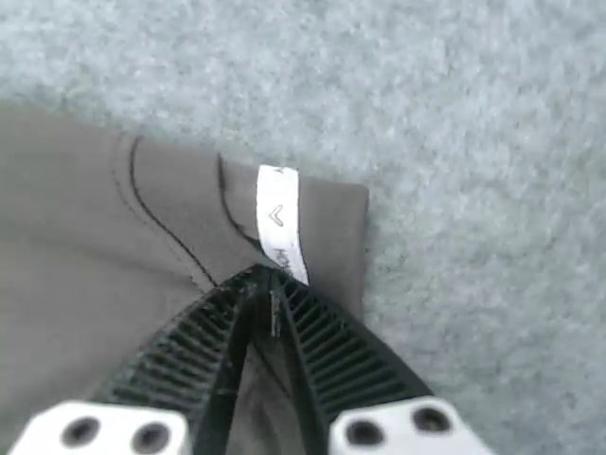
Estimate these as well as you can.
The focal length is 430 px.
### Please tell me the depth of the spot at (526, 23) as seen from the camera.
(A) 11.1 centimetres
(B) 5.7 centimetres
A

### Need depth of the spot at (578, 379) from the camera.
(A) 12.6 centimetres
(B) 37.7 centimetres
(C) 65.2 centimetres
(D) 21.8 centimetres
A

### Checking: how far is the spot at (526, 23) from the spot at (144, 184)?
(A) 17.4 centimetres
(B) 10.9 centimetres
B

### Can you tell how far the spot at (106, 242) is from the camera?
(A) 18.8 centimetres
(B) 12.3 centimetres
(C) 8.0 centimetres
B

### Check: the spot at (144, 184) nearer than 9 centimetres to camera?
(A) Yes
(B) No
B

### Estimate how far from the lens the spot at (519, 413) is.
(A) 24.3 centimetres
(B) 12.8 centimetres
B

### Need depth of the spot at (333, 130) from the camera.
(A) 6.5 centimetres
(B) 3.7 centimetres
(C) 20.5 centimetres
(D) 11.6 centimetres
D

### How far apart, point to point, are the spot at (519, 413) and the spot at (333, 130)?
(A) 9.9 centimetres
(B) 6.7 centimetres
(C) 4.5 centimetres
(D) 14.8 centimetres
A

